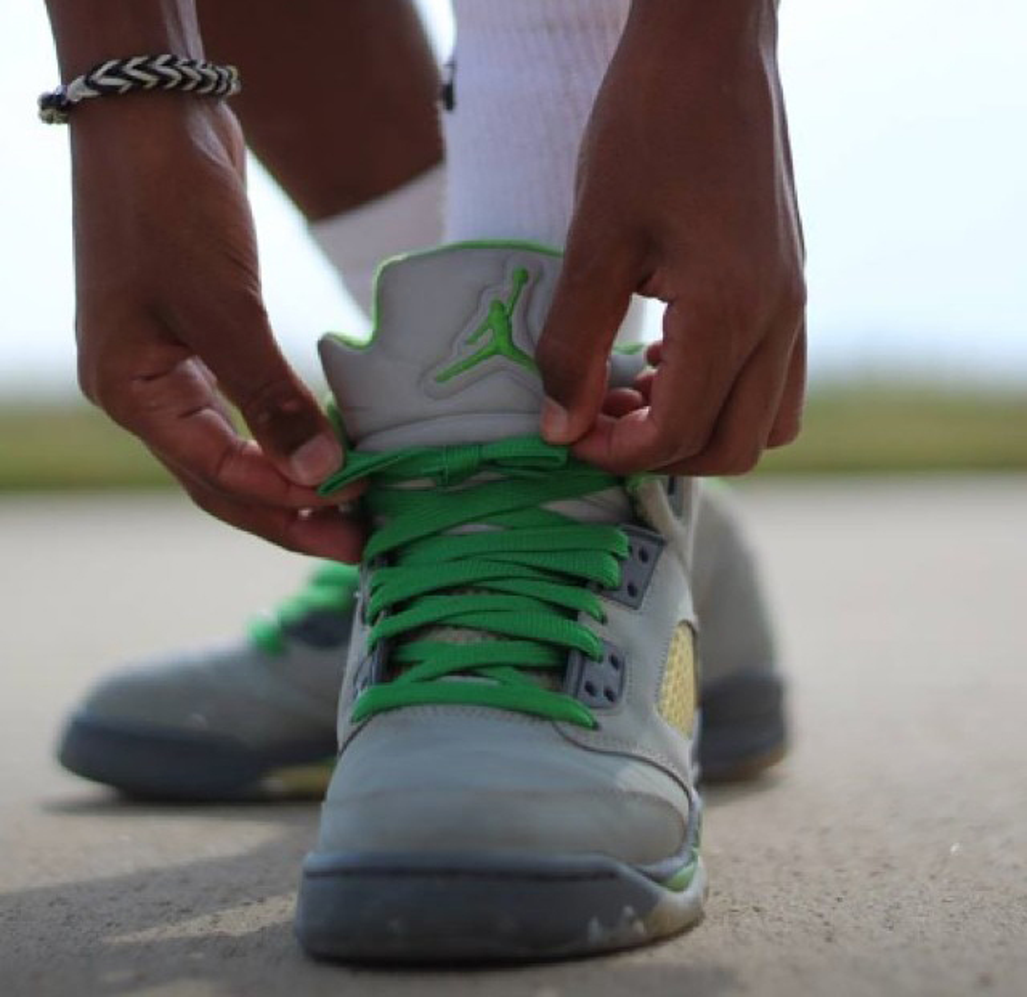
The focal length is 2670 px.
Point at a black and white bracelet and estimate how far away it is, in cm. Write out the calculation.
Position in the image: (140, 81)
Edges: (39, 98), (236, 69)
Span in pixels = √((236 − 39)² + (98 − 69)²) = 199 px
True span ≈ 6.2 cm
Distance from the camera = focal length × true span / span in pixels = 2670 × 6.2 / 199 = 83.2 cm
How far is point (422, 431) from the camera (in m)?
0.851
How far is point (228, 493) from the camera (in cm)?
84.9
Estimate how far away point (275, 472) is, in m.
0.846
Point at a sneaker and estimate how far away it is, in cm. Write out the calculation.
Position in the image: (302, 676)
Edges: (64, 734), (771, 631)
Span in pixels = √((771 − 64)² + (734 − 631)²) = 714 px
True span ≈ 28.1 cm
Distance from the camera = focal length × true span / span in pixels = 2670 × 28.1 / 714 = 105.1 cm
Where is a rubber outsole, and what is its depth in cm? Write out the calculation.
Position in the image: (308, 761)
Edges: (71, 768), (783, 729)
Span in pixels = √((783 − 71)² + (768 − 729)²) = 713 px
True span ≈ 28.0 cm
Distance from the camera = focal length × true span / span in pixels = 2670 × 28.0 / 713 = 104.9 cm
